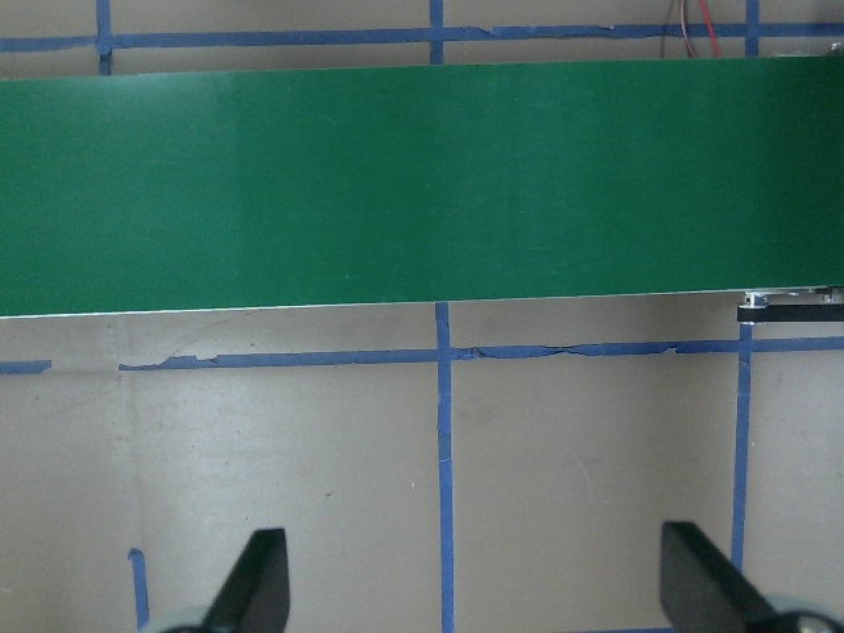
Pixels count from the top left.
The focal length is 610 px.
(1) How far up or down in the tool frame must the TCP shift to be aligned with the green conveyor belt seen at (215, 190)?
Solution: 11.2 centimetres up.
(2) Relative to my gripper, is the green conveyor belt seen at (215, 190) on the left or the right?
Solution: Left.
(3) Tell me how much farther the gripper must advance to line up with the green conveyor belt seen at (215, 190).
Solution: Approximately 24.7 centimetres.
